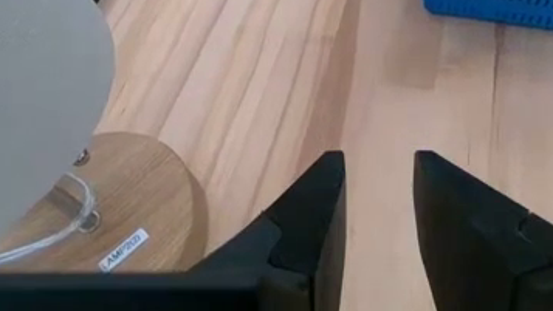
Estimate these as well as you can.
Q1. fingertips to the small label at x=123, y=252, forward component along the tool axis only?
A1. ~16 cm

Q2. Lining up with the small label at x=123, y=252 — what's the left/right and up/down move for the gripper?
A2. left 15 cm / down 15 cm

